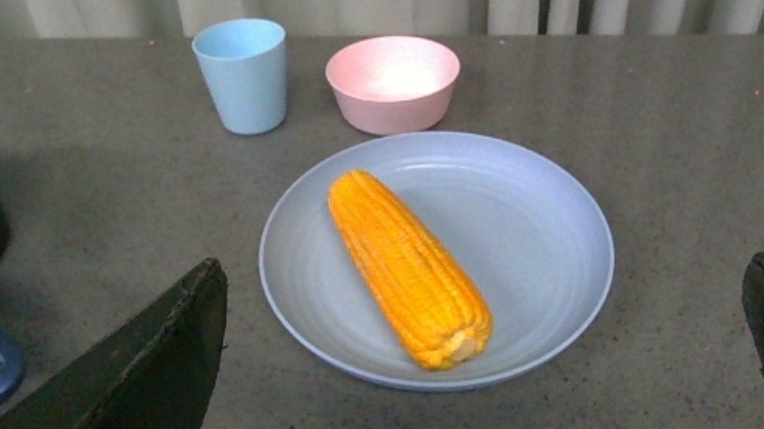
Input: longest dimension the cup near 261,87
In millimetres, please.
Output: I'd put the cup near 261,87 at 105mm.
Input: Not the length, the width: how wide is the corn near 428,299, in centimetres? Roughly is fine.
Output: I'd put it at 5cm.
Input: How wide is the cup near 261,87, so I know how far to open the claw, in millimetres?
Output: About 67mm across.
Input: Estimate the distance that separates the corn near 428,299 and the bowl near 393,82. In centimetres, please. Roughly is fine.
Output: Around 31cm, point to point.
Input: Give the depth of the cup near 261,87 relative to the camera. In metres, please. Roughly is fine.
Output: Somewhere near 0.53m.
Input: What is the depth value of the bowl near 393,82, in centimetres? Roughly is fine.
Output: Looks like 61cm.
